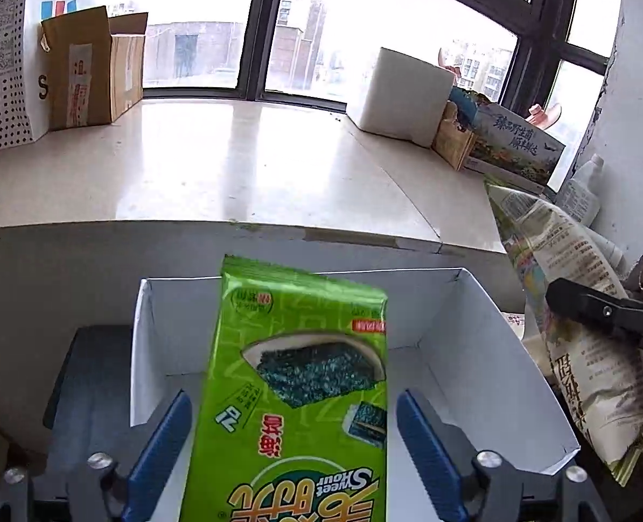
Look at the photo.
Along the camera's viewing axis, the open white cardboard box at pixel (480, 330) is 28.4 cm out.
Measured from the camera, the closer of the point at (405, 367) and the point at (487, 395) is the point at (487, 395).
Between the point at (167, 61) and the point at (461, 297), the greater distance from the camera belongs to the point at (167, 61).
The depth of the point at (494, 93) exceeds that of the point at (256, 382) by 69.8 cm.
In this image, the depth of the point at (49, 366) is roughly 30.7 cm.
